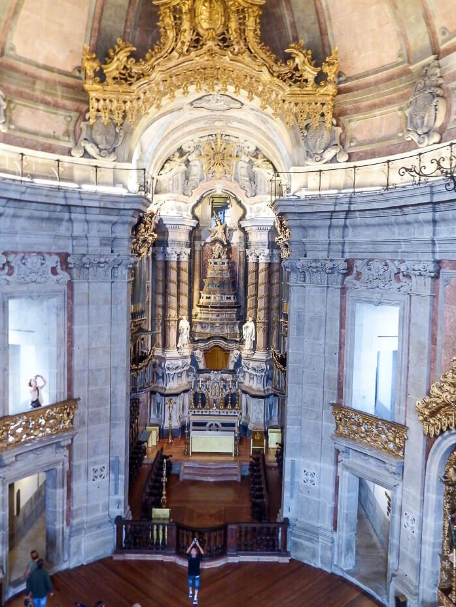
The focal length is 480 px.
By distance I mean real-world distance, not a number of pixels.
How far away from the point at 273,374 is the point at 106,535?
9.94 m

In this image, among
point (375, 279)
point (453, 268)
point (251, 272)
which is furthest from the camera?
point (251, 272)

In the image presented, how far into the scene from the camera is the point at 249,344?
21.0 meters

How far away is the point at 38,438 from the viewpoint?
11.0 m

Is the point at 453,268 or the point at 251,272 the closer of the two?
the point at 453,268

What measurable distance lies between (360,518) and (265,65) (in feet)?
42.6

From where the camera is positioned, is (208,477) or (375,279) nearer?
(375,279)

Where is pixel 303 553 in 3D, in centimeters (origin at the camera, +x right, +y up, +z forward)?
(194, -641, 1238)

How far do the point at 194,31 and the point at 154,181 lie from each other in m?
7.00

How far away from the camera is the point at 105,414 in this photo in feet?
40.6

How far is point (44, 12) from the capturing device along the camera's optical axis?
10769 millimetres

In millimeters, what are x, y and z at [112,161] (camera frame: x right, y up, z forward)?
(-2968, 3685, 12230)

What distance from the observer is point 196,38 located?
11261 mm

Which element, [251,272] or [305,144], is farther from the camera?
[251,272]

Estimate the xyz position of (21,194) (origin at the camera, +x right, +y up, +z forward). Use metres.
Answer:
(-4.21, 2.24, 9.77)

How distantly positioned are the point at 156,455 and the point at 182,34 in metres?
14.1

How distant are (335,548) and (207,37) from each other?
12.8m

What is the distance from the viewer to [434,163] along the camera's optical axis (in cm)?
989

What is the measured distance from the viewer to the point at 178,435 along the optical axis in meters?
20.6

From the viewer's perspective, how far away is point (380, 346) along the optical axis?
12656mm

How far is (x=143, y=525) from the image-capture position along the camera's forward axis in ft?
41.5

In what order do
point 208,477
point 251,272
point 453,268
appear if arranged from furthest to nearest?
point 251,272, point 208,477, point 453,268

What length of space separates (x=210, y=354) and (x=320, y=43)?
13.7 m
